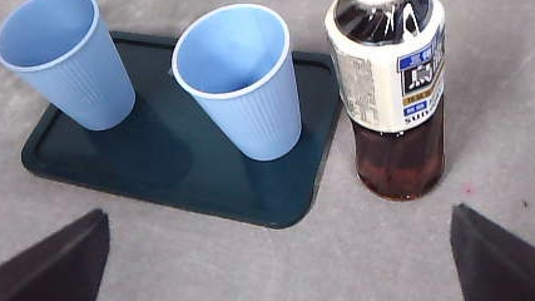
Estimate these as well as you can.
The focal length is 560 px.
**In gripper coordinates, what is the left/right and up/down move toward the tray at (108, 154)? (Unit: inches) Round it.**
6 in to the left; 6 in down

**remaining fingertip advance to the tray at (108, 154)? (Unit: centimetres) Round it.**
about 33 cm

